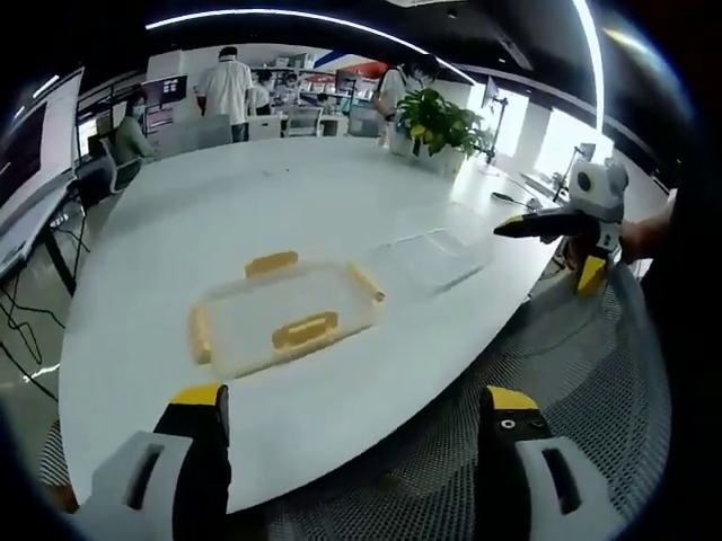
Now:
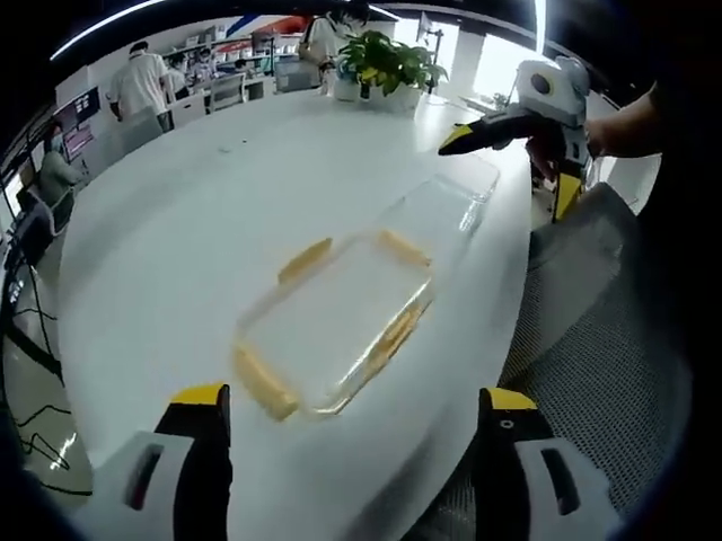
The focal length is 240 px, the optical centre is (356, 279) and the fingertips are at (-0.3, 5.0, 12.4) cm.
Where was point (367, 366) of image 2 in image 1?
[277, 352]
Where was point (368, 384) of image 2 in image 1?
[273, 367]
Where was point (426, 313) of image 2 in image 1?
[358, 335]
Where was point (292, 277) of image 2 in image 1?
[257, 275]
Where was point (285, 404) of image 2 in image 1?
[203, 349]
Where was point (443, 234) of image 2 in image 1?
[411, 281]
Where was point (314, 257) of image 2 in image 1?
[278, 264]
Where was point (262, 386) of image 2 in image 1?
[195, 333]
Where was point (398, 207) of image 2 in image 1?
[381, 250]
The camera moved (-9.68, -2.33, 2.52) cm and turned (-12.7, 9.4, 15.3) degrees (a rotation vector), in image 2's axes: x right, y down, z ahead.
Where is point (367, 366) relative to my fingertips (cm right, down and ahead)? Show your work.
In image 1: (277, 352)
Lens distortion: small
Corrected for the turn = (277, 352) rotated by (12.7, -9.4, -15.3) degrees = (252, 323)
Disparity in x = 252 - 367 = -115 px
Pixels from centre = 252 - 356 = -104 px
Depth = (focal length * move right - pixels from centre * move ahead) / disparity = (240 * (-9.68) - (-104) * 2.52) / (-115) = (-2323.2 - (-262.08)) / (-115) = -2061.12 / (-115) = 17.9 cm
Right of the camera: about 0.8 cm
Down from the camera: about 6.8 cm
From the fingertips = (right, down, depth) - fingertips = (0.8, 6.8, 17.9) - (-0.3, 5.0, 12.4) = (1.1, 1.8, 5.5) cm
Between the fingers? no
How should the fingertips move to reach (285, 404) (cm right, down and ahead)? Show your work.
In image 1: (203, 349)
Lens distortion: too large to triangulate
Depth: about 13.8 cm
Right of the camera: about -4.7 cm
Down from the camera: about 8.2 cm
From the fingertips = (right, down, depth) - fingertips = (-4.7, 8.2, 13.8) - (-0.3, 5.0, 12.4) = (-4.4, 3.2, 1.4) cm
Between the fingers? no
